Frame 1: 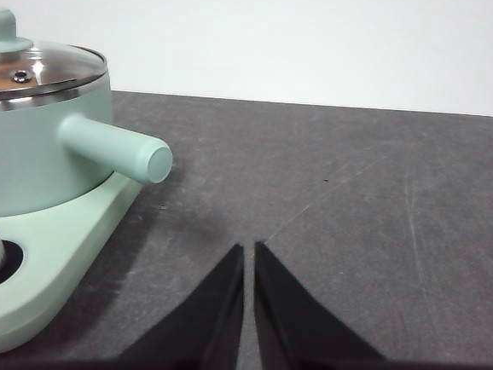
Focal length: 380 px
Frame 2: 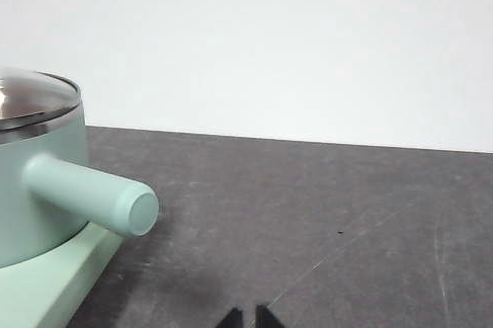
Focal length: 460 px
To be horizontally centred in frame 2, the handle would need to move right.
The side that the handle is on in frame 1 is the left.
